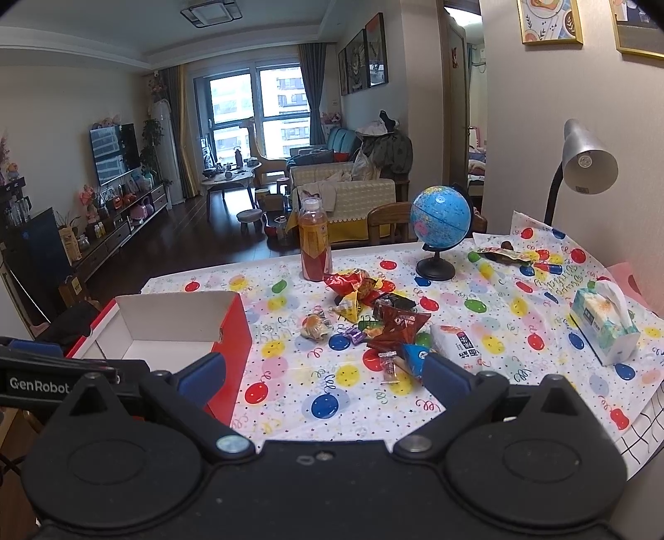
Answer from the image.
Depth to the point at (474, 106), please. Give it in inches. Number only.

110.1

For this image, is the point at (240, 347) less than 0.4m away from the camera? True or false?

False.

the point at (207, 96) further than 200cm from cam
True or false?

True.

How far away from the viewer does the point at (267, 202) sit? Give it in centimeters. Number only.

332.8

